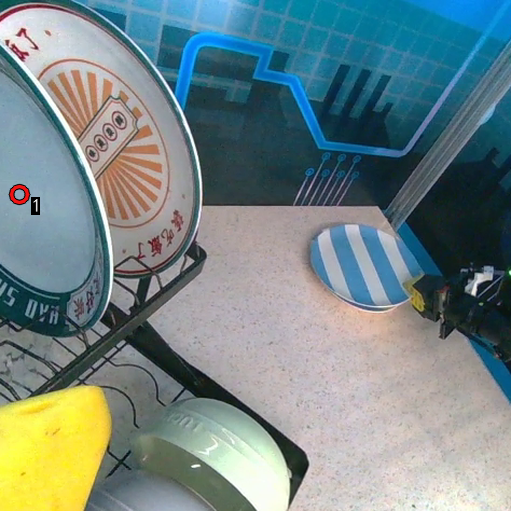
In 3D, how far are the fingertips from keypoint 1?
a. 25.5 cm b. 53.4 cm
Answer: a
